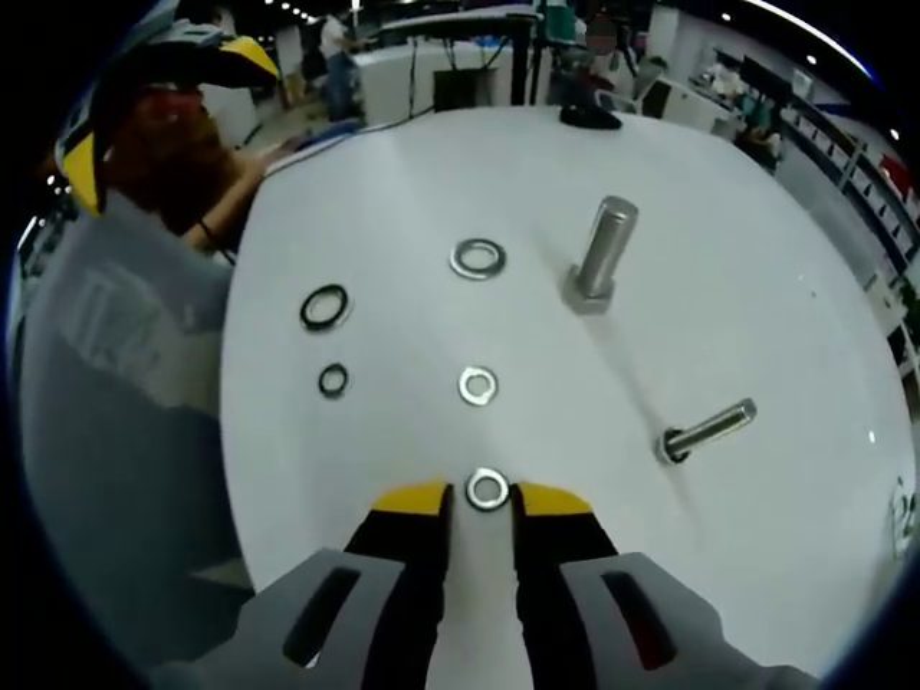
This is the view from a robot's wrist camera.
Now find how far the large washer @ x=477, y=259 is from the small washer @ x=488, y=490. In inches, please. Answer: About 5.4 in
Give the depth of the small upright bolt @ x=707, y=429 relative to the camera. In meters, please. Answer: About 0.095 m
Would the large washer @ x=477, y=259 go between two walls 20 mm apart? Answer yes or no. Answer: No
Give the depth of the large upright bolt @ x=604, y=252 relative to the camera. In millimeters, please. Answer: About 135 mm
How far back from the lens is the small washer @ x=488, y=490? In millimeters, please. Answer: About 123 mm
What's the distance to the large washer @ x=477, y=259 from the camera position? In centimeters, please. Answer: About 18.9 cm
